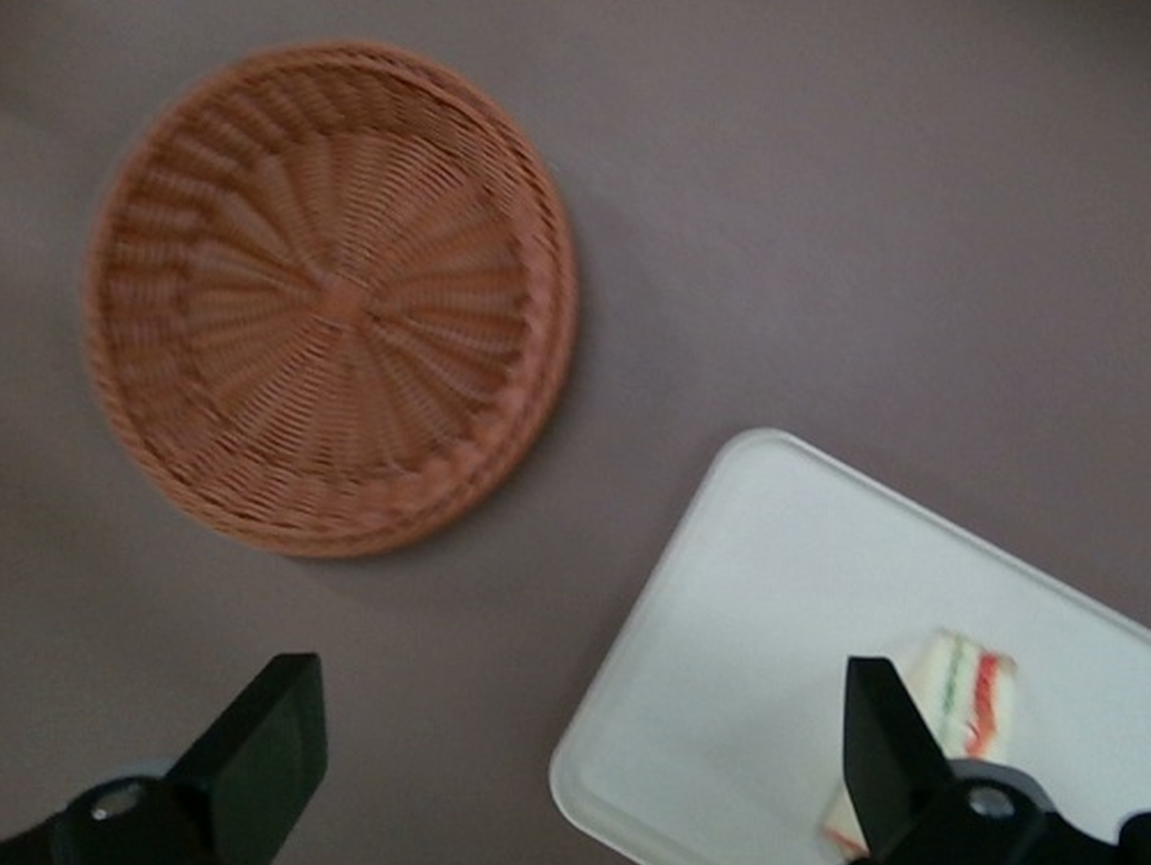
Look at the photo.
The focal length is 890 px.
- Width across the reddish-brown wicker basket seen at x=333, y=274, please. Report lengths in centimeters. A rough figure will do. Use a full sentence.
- The span of the reddish-brown wicker basket seen at x=333, y=274 from edge to edge is 29 cm.
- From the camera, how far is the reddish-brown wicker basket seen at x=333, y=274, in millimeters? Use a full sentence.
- In camera coordinates, the reddish-brown wicker basket seen at x=333, y=274 has a depth of 544 mm.
